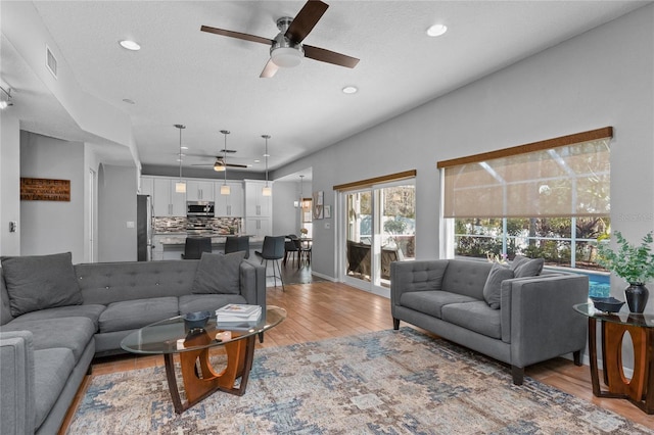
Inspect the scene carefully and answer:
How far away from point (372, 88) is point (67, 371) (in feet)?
12.5

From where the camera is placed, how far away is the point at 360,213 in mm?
6480

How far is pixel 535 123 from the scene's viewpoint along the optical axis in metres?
3.34

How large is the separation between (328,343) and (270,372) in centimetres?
82

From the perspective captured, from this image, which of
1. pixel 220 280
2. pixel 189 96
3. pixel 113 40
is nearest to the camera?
pixel 113 40

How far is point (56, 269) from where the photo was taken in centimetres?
311

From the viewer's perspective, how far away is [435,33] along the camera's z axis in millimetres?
2902

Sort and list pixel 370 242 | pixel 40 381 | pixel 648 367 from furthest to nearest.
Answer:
1. pixel 370 242
2. pixel 648 367
3. pixel 40 381

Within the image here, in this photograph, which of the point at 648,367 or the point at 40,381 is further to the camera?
the point at 648,367

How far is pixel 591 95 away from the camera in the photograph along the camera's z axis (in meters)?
2.92

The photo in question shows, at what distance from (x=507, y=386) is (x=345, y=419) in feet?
4.22

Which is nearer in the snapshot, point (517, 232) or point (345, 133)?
point (517, 232)

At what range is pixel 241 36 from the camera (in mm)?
2422

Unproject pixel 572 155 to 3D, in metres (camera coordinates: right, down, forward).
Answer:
(2.16, -0.54, 3.07)

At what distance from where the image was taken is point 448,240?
4484mm

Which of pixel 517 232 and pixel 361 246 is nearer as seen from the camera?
pixel 517 232

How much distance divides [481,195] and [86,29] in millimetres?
4045

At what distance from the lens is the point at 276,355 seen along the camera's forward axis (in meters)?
3.17

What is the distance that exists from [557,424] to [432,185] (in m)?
2.99

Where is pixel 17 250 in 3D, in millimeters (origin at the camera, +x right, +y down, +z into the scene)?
(-3241, 348, 3666)

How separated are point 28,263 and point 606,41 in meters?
5.12

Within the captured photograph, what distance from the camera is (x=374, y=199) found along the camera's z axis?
6020mm

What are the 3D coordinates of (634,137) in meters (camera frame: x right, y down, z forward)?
(2.33, -0.61, 2.65)
